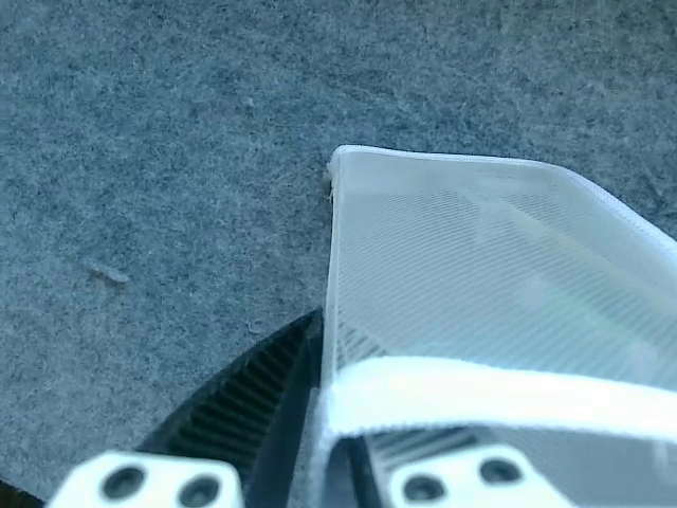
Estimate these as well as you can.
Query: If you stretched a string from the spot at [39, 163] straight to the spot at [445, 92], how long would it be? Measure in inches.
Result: Around 9.3 in.
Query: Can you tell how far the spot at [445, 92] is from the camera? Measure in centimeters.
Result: Around 27.4 cm.
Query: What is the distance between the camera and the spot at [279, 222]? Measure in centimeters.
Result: Around 27.3 cm.
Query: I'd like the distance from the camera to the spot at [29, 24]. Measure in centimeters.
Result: Around 27.9 cm.
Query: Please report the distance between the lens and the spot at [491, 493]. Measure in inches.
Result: Around 2.8 in.
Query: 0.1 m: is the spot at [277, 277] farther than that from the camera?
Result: Yes.
